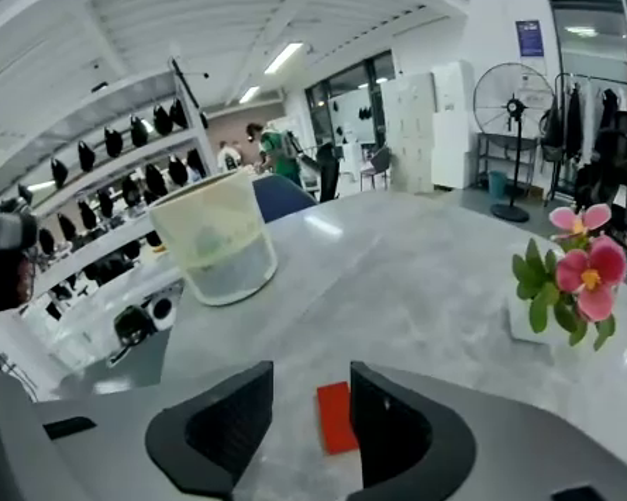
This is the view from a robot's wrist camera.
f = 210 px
Query: Depth estimate for the spot at x=427, y=130, please.
Result: Approx. 102.0 inches.
Query: From the camera's viewpoint, is the red block at pixel x=334, y=418 closer in than the spot at x=197, y=335? Yes or no?
Result: Yes.
Query: Which object, the spot at x=300, y=403 or the spot at x=228, y=206, has more distance to the camera?
Result: The spot at x=228, y=206.
Query: I'd like to know the distance between the red block at pixel x=334, y=418 and the spot at x=427, y=130.
Result: Approx. 135.7 inches.
Query: Tell me the distance from the viewpoint to the spot at x=241, y=321.
Result: Approx. 11.7 inches.
Query: Distance of the spot at x=420, y=140 from the lens?
Result: Approx. 108.5 inches.
Query: Can you tell if the spot at x=464, y=349 is more than 3.9 inches away from the camera? Yes or no?
Result: Yes.
